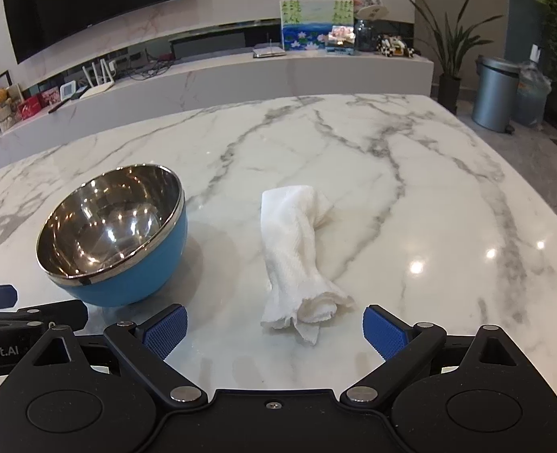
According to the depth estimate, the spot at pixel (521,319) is 7 inches from the camera.
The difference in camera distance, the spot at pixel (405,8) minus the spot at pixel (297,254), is 40 inches.
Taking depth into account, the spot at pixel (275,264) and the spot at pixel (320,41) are 61 inches apart.
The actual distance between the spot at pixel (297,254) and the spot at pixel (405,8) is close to 69 inches.
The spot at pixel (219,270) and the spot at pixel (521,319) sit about 10 inches from each other.
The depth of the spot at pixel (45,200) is 14 inches.
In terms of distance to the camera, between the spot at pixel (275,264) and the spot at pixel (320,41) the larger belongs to the spot at pixel (320,41).
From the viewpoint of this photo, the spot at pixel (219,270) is 10 inches away.
